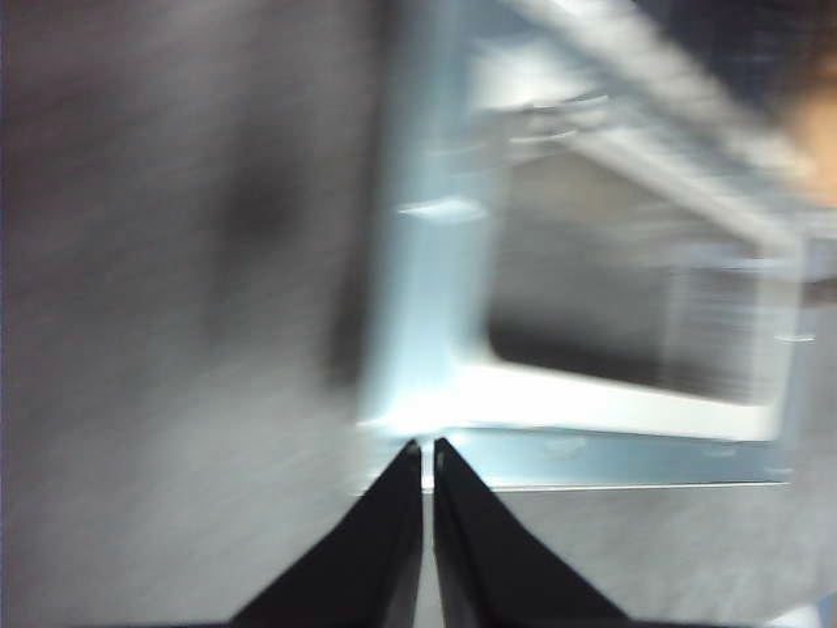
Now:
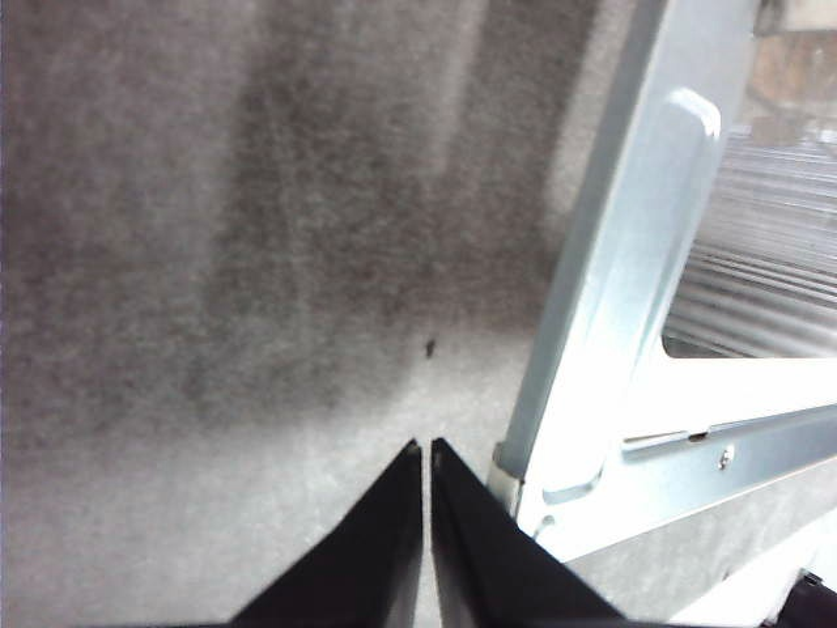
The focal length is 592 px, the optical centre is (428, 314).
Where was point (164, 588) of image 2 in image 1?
[165, 539]
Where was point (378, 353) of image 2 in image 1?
[314, 382]
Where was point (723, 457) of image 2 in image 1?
[573, 451]
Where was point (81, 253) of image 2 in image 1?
[130, 304]
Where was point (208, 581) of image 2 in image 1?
[196, 540]
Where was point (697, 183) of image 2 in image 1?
[482, 250]
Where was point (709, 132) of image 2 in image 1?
[482, 221]
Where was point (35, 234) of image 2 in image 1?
[107, 293]
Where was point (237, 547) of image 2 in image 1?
[217, 516]
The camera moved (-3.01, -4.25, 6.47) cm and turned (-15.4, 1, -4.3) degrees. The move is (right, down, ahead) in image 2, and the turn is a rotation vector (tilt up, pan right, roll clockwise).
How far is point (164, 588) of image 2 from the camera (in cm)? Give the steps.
Same point in image 1: (165, 539)
Lens distortion: small
With the camera's turn undone = (165, 539) rotated by (15.4, -1, 4.3) degrees = (158, 352)
Disparity in y = 352 − 588 = -236 px
Pixels from centre = 352 − 314 = 38 px
Depth = (focal length × move down − pixels from centre × move ahead) / disparity = (592 × (-4.25) − 38 × 6.47) / (-236) = (-2516 − 245.86) / (-236) = -2761.86 / (-236) = 11.7 cm
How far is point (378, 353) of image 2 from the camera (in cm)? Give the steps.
Same point in image 1: (314, 382)
Lens distortion: small
With the camera's turn undone = (314, 382) rotated by (15.4, -1, 4.3) degrees = (304, 213)
Disparity in y = 213 − 353 = -140 px
Pixels from centre = 213 − 314 = -101 px
Depth = (focal length × move down − pixels from centre × move ahead) / disparity = (592 × (-4.25) − (-101) × 6.47) / (-140) = (-2516 − (-653.47)) / (-140) = -1862.53 / (-140) = 13.3 cm
